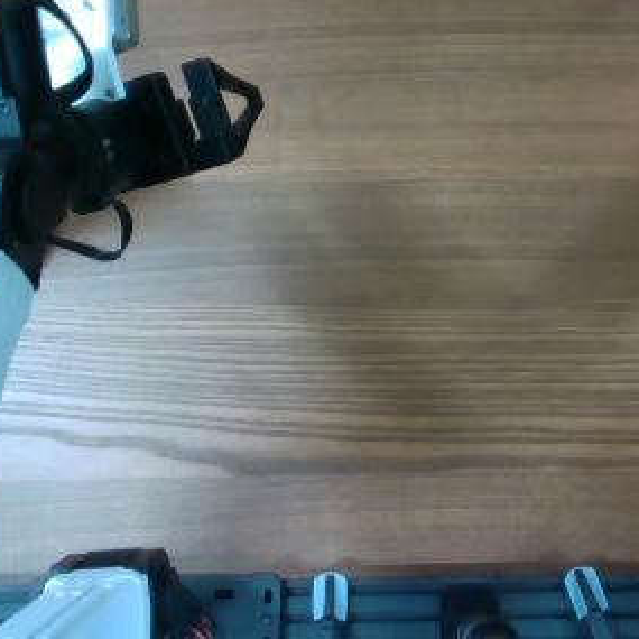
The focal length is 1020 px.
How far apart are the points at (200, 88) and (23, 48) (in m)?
0.121
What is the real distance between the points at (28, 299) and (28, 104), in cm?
11.5
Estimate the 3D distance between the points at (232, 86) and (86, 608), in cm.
33.2
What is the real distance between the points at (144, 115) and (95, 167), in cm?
5.2
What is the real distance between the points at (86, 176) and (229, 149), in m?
0.089
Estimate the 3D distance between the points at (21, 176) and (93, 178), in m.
0.102
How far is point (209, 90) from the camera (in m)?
0.640
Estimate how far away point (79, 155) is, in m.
0.589
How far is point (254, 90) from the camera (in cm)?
70.5
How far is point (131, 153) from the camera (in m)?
0.627
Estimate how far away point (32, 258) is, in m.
0.513
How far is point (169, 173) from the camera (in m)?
0.639
